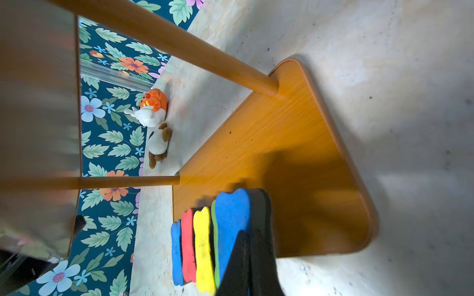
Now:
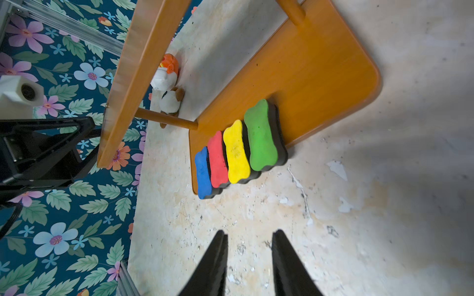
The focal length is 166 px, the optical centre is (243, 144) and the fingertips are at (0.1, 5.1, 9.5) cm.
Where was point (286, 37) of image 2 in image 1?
[258, 109]
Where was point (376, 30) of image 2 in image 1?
[369, 134]
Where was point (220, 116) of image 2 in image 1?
[198, 179]
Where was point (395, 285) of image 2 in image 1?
out of view
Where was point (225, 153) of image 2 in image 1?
[194, 245]
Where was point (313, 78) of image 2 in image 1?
[287, 181]
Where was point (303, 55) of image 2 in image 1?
[276, 141]
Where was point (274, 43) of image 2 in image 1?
[247, 111]
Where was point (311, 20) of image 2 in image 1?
[285, 97]
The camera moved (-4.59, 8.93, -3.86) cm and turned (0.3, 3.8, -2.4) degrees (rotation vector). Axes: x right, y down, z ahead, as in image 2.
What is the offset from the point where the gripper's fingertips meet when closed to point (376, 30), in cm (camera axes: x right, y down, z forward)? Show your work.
In image 1: (369, 134)
Lens distortion: small
Corrected for the turn = (369, 134) rotated by (-0.3, -3.8, 2.4) degrees = (353, 140)
Shift in y = 140 - 30 = 110 px
Pixels from centre = 140 - 144 = -4 px
Depth = (focal length * move down - pixels from centre * move ahead) / shift = (166 * 8.93 - (-4) * (-3.86)) / 110 = (1482.38 - 15.44) / 110 = 1466.94 / 110 = 13.3 cm
Right of the camera: about 10.6 cm
Down from the camera: about -8.5 cm
Offset = (right, down, depth) - fingertips = (10.6, -8.5, 13.3) - (0.1, 5.1, 9.5) = (10.5, -13.6, 3.8) cm
Is that point where the fingertips would close? no
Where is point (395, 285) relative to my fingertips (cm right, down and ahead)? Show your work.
In image 1: out of view, so can't triangulate
Depth by eye: about 11.1 cm
Right of the camera: about 10.1 cm
Down from the camera: about 8.9 cm
Offset = (right, down, depth) - fingertips = (10.1, 8.9, 11.1) - (0.1, 5.1, 9.5) = (10.0, 3.8, 1.6) cm
Is that point where the fingertips would close? no
